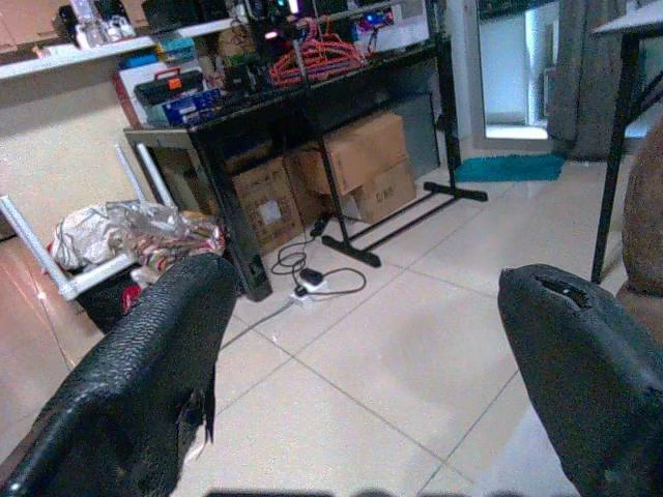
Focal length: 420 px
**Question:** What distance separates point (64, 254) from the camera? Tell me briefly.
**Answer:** 1.64m or so.

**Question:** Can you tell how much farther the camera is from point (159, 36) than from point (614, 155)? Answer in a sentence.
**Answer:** I'd say 0.65m.

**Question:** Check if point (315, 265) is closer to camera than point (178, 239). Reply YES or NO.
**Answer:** NO

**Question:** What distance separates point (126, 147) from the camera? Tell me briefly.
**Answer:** Estimated at 1.91m.

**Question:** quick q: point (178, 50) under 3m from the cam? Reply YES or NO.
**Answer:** YES

